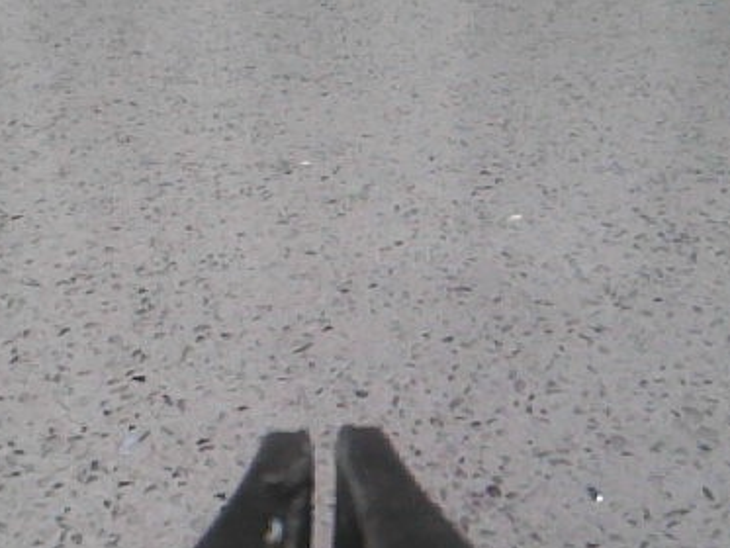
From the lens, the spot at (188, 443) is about 18.2 cm away.
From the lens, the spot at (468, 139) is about 28.9 cm away.
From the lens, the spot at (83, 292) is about 22.0 cm away.
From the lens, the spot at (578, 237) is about 24.6 cm away.
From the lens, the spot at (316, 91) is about 31.5 cm away.
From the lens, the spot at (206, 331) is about 21.0 cm away.
